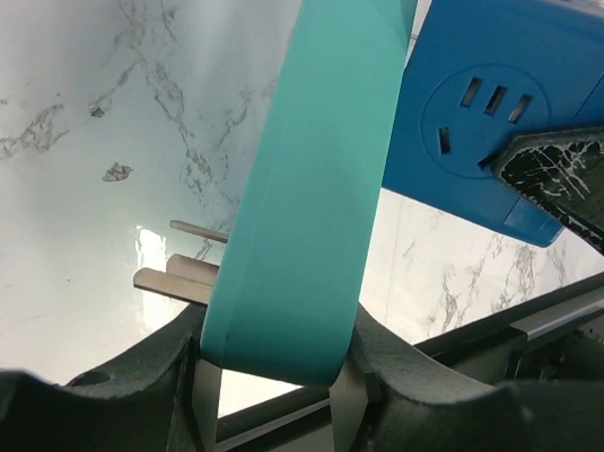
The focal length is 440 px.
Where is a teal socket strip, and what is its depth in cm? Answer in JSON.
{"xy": [285, 300], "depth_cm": 9.3}
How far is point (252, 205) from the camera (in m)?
0.098
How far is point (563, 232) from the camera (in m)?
0.407
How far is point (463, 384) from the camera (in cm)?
7.0
